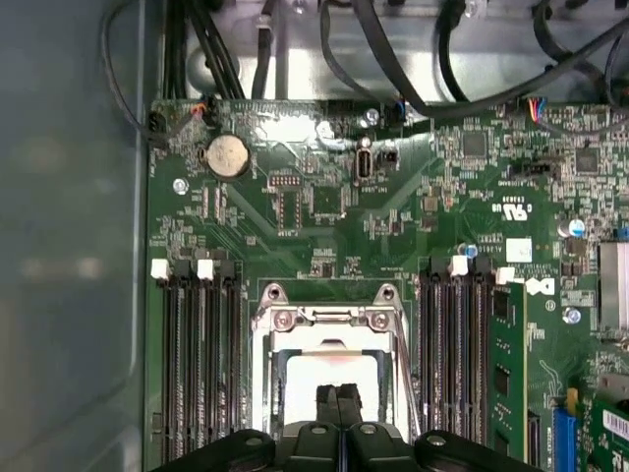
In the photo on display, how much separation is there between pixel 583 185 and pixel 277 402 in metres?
0.189

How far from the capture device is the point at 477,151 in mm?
198

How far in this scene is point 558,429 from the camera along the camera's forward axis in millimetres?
190

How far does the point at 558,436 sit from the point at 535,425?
1.9 cm

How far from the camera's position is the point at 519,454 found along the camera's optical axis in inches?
6.41

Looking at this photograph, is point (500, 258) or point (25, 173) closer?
point (25, 173)

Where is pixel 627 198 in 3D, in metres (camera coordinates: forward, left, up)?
(0.198, -0.162, 0.022)

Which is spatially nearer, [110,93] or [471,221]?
[110,93]

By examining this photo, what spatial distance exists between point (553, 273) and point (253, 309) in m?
0.153

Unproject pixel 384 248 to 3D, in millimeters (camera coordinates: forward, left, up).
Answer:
(195, -36, -3)

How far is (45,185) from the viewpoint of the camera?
4.82 inches

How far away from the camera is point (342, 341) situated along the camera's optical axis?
0.611 ft

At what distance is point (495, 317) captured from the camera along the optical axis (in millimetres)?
184

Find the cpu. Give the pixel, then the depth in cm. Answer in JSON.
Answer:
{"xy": [305, 388], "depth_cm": 18.2}

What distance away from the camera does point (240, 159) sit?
0.189 metres

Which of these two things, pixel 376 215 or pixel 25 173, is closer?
pixel 25 173

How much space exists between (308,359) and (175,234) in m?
0.089

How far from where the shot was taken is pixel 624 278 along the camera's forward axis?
185 millimetres
